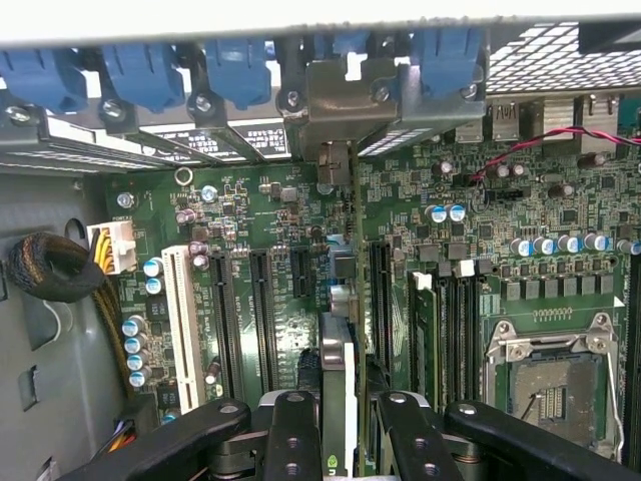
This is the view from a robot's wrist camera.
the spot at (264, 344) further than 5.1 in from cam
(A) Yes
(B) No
(A)
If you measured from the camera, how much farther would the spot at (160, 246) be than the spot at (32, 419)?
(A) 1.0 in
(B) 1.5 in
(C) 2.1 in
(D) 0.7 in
(C)
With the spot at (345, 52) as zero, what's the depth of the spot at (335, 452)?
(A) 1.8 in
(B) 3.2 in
(A)
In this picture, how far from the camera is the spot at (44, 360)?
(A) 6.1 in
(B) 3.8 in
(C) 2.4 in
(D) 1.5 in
(A)
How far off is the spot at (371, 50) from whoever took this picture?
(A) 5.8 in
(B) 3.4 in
(B)
